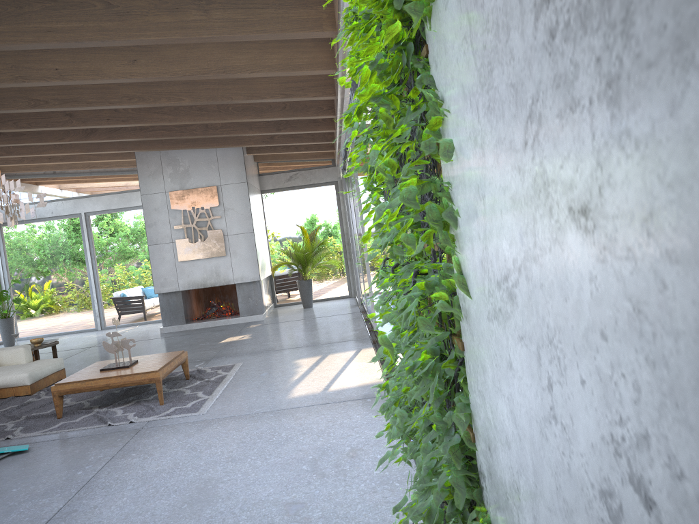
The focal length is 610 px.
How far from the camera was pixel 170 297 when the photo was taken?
1178 cm

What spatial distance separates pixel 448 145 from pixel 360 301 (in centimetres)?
1089

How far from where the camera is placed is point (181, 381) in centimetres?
686

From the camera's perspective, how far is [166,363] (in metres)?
6.19

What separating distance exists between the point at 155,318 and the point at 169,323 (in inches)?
86.7

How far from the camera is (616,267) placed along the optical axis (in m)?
0.55

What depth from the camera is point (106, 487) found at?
3.89 metres

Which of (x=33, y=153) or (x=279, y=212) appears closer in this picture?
(x=33, y=153)

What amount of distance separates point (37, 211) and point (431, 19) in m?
14.3

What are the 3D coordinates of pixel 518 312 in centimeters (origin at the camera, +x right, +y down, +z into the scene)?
(25, 7, 89)

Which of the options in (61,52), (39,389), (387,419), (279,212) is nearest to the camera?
(387,419)

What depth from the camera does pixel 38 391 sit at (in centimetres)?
731

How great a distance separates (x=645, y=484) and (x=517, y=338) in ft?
1.19

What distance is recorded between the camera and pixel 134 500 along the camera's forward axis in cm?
362

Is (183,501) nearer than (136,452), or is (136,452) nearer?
(183,501)

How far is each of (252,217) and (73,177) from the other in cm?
489

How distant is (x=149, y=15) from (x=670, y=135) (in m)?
5.40

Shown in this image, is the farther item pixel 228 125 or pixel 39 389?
pixel 228 125

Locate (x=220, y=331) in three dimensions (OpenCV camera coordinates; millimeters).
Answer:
(-2307, 1248, 10795)

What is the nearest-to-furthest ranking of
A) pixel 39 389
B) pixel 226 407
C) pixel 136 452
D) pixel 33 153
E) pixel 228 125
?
pixel 136 452
pixel 226 407
pixel 39 389
pixel 228 125
pixel 33 153

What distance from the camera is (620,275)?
55 centimetres

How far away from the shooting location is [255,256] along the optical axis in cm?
1167

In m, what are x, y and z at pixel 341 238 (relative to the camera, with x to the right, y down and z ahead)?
(-0.18, -0.54, 13.80)
